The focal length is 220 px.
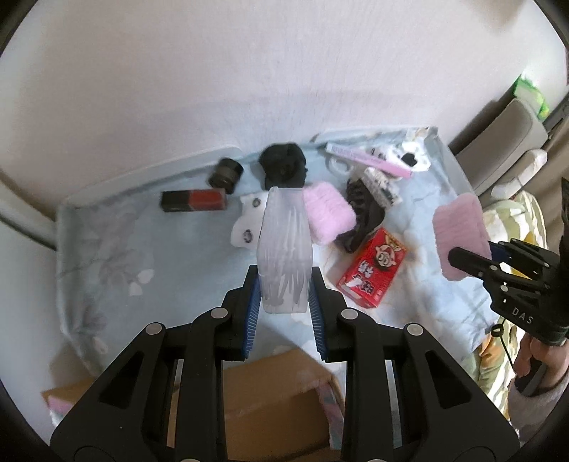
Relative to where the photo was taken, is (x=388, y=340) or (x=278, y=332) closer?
(x=388, y=340)

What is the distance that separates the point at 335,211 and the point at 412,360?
18.5 cm

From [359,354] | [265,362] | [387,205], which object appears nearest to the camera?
[359,354]

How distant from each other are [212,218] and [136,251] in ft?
0.34

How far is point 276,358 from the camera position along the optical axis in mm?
188

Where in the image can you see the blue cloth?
(117, 248)

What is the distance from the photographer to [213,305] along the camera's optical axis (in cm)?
21.0

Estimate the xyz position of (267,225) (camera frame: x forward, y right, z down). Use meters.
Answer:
(0.121, -0.008, -0.006)

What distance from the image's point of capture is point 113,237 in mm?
219

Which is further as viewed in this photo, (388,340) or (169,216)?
(169,216)

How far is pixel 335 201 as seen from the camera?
23.4cm

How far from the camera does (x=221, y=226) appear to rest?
0.24 m

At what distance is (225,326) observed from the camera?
0.08 m

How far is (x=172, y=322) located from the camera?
0.20 m

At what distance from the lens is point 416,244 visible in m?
0.25

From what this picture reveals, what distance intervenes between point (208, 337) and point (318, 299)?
2.10 inches

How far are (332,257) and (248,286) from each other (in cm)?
15.0

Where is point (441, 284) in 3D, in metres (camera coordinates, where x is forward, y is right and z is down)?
(0.238, 0.218, 0.066)
